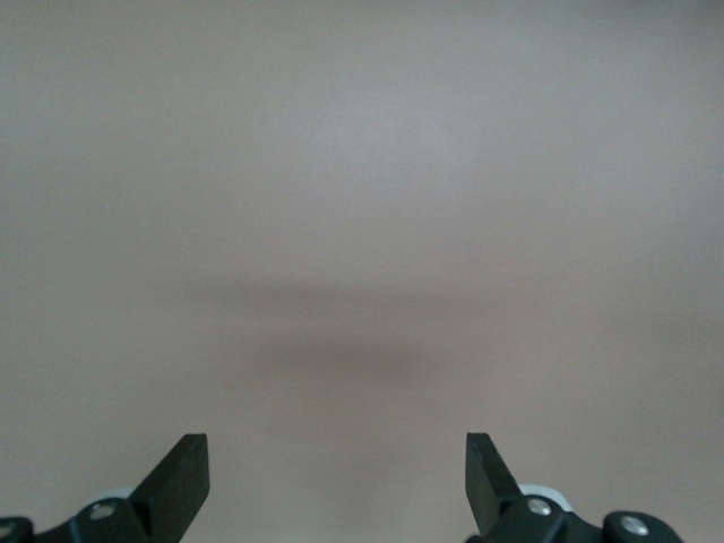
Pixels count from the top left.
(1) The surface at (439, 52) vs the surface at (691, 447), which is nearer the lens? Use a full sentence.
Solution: Looking at the surface at (439, 52) and the surface at (691, 447), what sits nearer the lens is the surface at (439, 52).
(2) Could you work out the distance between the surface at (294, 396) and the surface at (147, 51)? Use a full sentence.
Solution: The straight-line distance between the surface at (294, 396) and the surface at (147, 51) is 487 mm.
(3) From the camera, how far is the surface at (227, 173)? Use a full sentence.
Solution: In this image, the depth of the surface at (227, 173) is roughly 567 mm.
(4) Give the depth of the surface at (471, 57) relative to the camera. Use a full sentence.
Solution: The camera sees the surface at (471, 57) at a depth of 545 mm.
